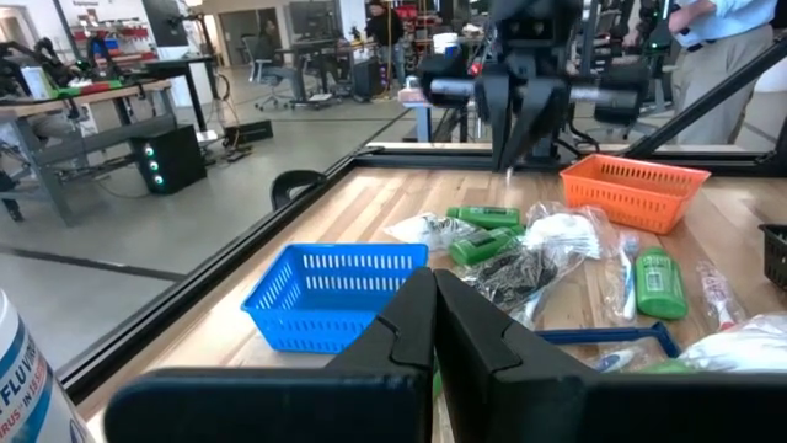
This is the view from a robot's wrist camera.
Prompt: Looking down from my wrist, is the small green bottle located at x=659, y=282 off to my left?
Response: No.

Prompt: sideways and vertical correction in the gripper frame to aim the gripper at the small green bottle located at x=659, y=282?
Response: Right 9.3 inches, down 4.8 inches.

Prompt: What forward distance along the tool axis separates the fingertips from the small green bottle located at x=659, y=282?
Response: ~9.3 inches.

